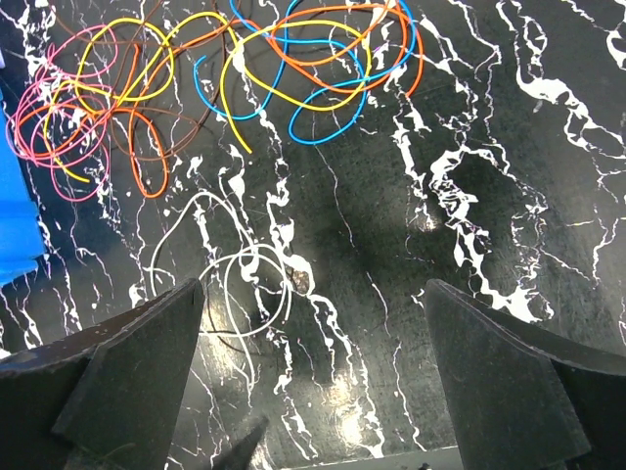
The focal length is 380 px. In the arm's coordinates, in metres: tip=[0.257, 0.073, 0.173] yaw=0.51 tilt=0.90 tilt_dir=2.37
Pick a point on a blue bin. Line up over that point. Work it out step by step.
Blue bin: at (21, 235)
Where the gripper would land: (385, 259)
Error right in the image ≈ -0.374 m
Error up in the image ≈ 0.020 m
Image right, in the arm's axes = (cos(yaw), sin(yaw)) = (cos(0.51), sin(0.51)) = (0.873, 0.488)
Image up, in the arm's axes = (-sin(yaw), cos(yaw)) = (-0.488, 0.873)
Move = error right · image right + error up · image up = -0.374 · (0.873, 0.488) + 0.020 · (-0.488, 0.873) = (-0.336, -0.165) m
Target = tip + move = (0.257, 0.073) + (-0.336, -0.165) = (-0.079, -0.092) m
Length of the move = √((-0.336)² + (-0.165)²) = 0.374 m
Lined up to begin with (within 0.02 m)? 0.374 ≥ 0.02, so no
